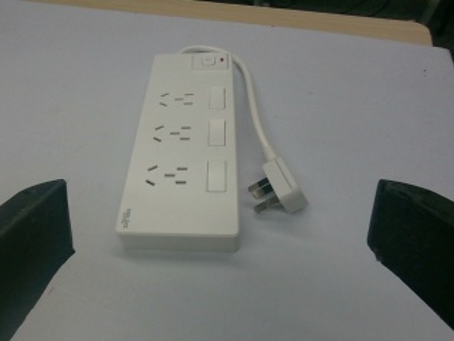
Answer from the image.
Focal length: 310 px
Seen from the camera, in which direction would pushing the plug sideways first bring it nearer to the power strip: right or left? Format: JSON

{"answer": "left"}

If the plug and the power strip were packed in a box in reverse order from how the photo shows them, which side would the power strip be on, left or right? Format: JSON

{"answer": "right"}

